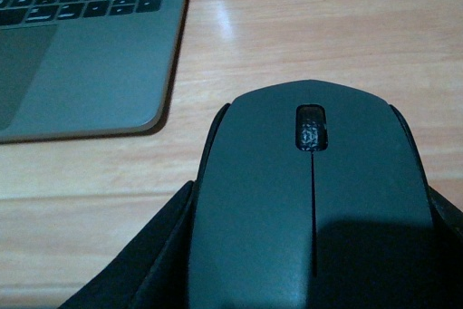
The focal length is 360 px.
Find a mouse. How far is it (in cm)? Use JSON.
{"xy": [313, 225], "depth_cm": 7.6}
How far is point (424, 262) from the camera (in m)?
0.075
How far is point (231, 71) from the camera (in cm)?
21.4
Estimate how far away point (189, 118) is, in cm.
19.7
